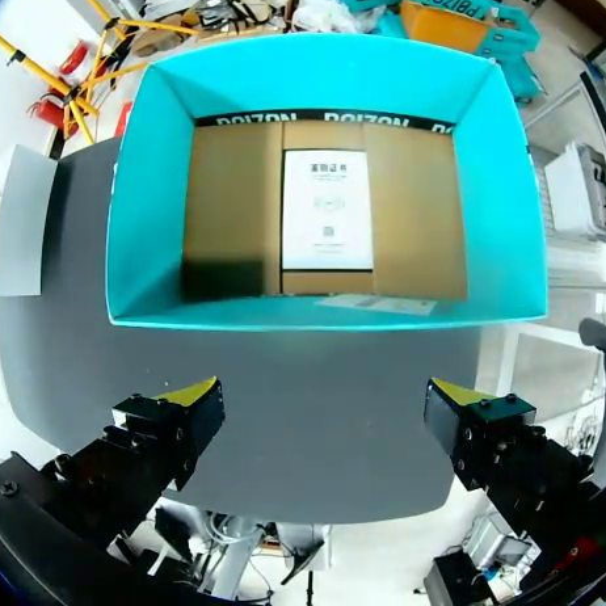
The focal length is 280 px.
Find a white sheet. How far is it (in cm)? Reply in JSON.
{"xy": [328, 211], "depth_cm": 34.7}
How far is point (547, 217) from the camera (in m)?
1.019
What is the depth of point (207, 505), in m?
0.352
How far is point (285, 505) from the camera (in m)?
0.355
